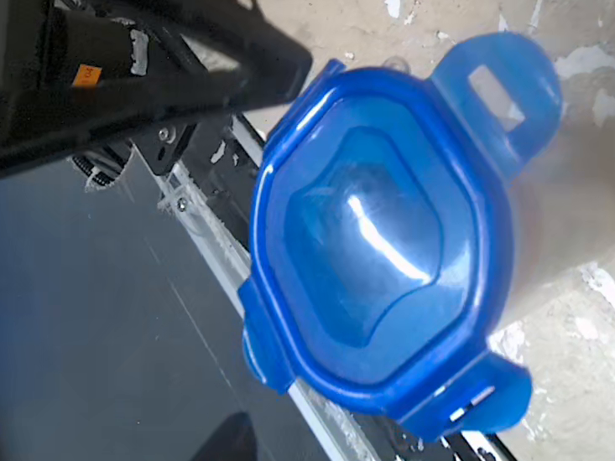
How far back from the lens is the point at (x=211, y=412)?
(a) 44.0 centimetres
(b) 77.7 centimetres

a

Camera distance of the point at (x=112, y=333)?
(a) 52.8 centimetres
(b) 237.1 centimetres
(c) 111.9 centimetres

a

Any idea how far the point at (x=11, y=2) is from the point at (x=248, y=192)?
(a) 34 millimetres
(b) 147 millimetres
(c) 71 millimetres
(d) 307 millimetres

d

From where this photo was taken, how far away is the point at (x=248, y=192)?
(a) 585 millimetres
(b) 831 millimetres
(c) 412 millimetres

c

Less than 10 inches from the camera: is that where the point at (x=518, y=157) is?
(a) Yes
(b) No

a

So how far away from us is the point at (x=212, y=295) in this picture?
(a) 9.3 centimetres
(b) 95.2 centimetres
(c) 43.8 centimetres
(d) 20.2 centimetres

c

